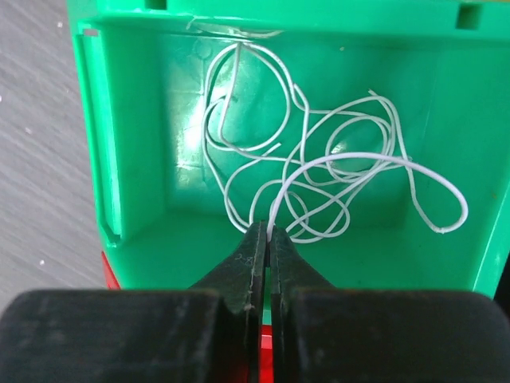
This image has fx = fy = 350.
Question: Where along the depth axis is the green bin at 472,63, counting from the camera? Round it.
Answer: Judging by eye, the green bin at 472,63 is 14 cm from the camera.

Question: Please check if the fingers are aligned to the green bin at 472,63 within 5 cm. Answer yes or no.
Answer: no

